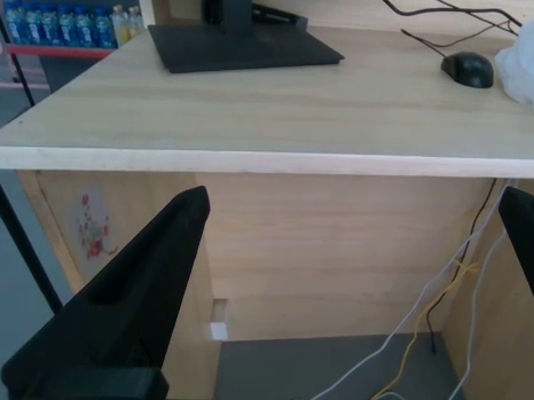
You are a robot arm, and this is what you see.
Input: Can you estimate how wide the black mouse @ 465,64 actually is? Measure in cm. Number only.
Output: 6.5
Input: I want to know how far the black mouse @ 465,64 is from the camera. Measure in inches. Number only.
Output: 18.8
